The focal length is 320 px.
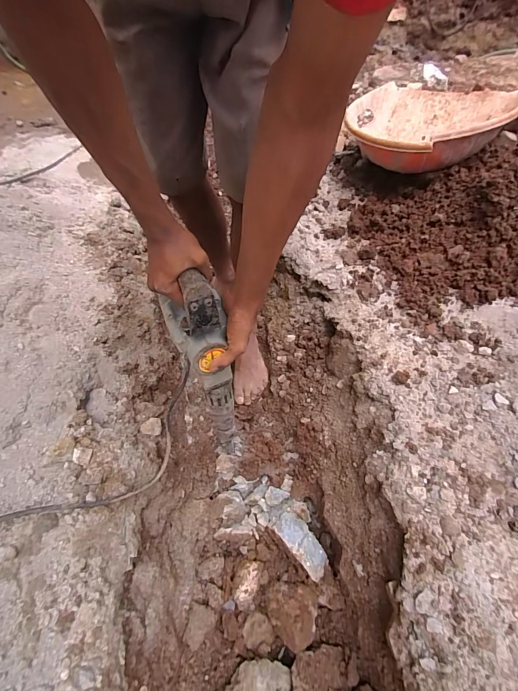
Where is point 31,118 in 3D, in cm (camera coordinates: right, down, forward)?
(-89.1, -88.9, 125.7)

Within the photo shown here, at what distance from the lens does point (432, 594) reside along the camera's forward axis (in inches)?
19.73

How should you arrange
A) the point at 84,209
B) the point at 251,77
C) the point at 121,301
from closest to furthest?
1. the point at 251,77
2. the point at 121,301
3. the point at 84,209

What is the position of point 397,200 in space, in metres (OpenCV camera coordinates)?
(0.371, -0.390, 0.862)

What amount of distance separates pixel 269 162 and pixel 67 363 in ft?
1.83

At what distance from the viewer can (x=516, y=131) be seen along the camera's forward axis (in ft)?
3.17

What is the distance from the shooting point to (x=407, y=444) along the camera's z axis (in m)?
0.60

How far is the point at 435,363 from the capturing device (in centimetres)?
66.6

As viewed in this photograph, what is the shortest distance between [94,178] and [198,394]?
2.549 feet

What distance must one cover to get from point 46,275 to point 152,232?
1.657ft

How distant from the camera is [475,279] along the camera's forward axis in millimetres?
682

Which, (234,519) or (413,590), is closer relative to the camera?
(413,590)

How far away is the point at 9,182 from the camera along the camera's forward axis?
870 mm

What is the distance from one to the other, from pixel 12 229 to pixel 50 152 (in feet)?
1.52

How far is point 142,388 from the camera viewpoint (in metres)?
0.72

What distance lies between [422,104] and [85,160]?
105.7cm

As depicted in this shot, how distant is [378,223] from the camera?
33.32 inches

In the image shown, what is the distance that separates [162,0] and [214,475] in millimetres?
813

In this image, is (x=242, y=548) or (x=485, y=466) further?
(x=242, y=548)

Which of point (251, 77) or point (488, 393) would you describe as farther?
point (488, 393)

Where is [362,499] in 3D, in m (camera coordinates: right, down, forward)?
(0.207, 0.307, 0.642)

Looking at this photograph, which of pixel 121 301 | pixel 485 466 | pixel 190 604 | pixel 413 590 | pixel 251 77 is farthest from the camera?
pixel 121 301

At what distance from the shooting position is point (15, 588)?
45.7cm
